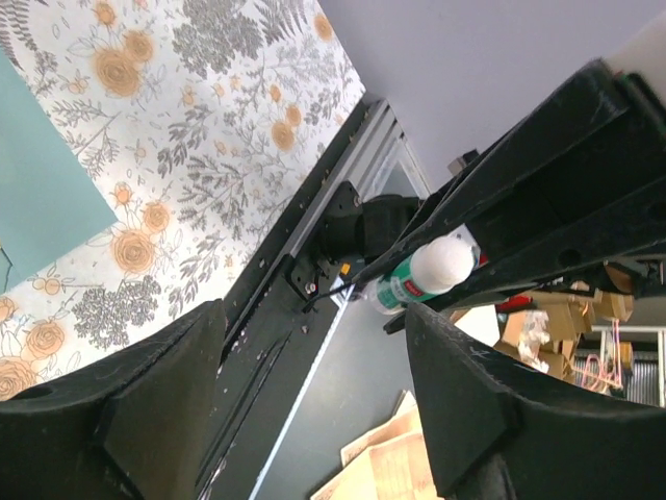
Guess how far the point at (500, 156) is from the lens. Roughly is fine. It's 0.18 m away.
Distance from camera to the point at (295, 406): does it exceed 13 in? Yes.
